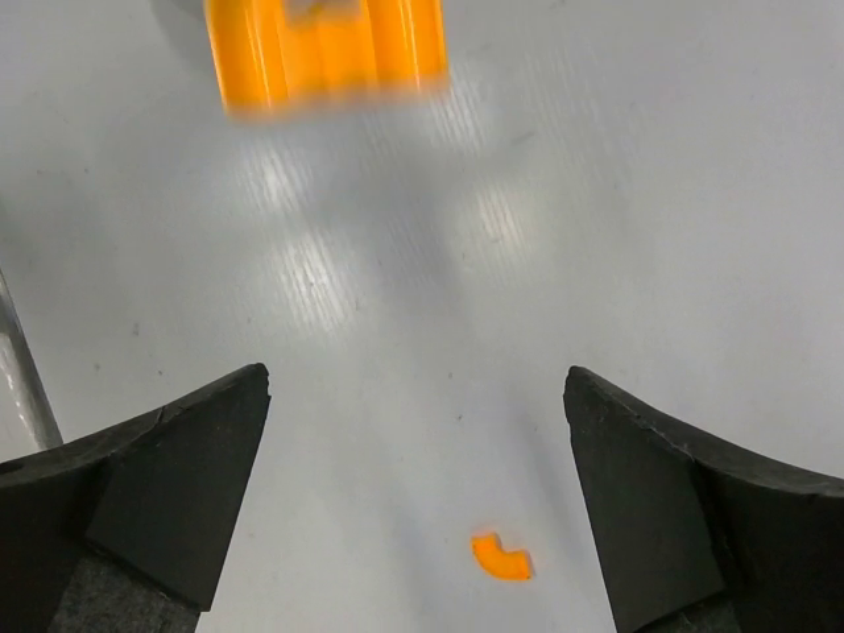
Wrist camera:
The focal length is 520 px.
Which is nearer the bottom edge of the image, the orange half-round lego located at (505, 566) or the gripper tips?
The orange half-round lego located at (505, 566) is closer to the bottom edge than the gripper tips.

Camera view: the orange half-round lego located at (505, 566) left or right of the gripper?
Measured against the claw, the orange half-round lego located at (505, 566) lies right.

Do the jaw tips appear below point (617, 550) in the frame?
No.

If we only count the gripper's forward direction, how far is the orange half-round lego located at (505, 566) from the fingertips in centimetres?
The remaining forward travel before the fingers are even with the orange half-round lego located at (505, 566) is 0.7 centimetres.

